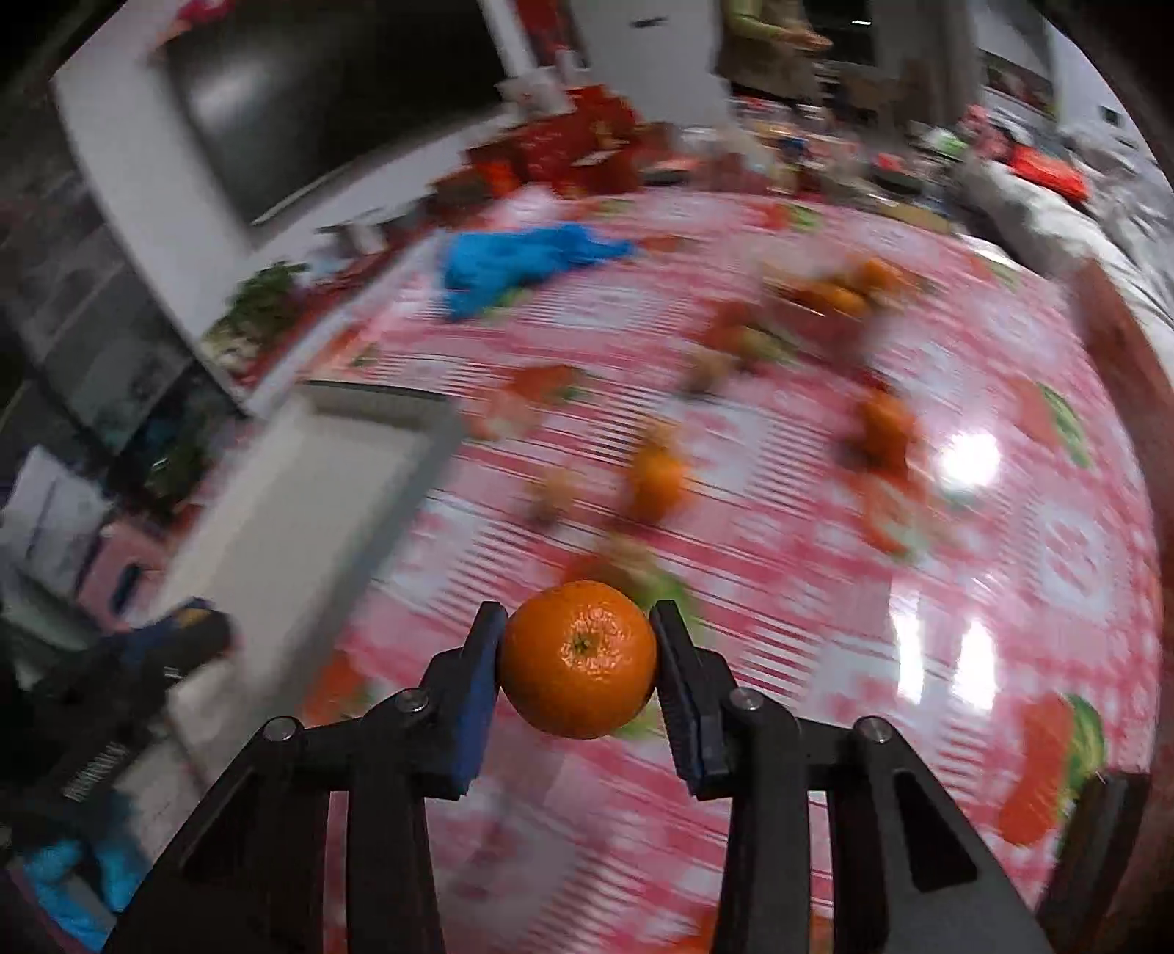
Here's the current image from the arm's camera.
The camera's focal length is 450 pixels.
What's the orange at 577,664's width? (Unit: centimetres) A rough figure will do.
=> 4 centimetres
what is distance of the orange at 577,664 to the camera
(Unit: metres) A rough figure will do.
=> 0.09 metres
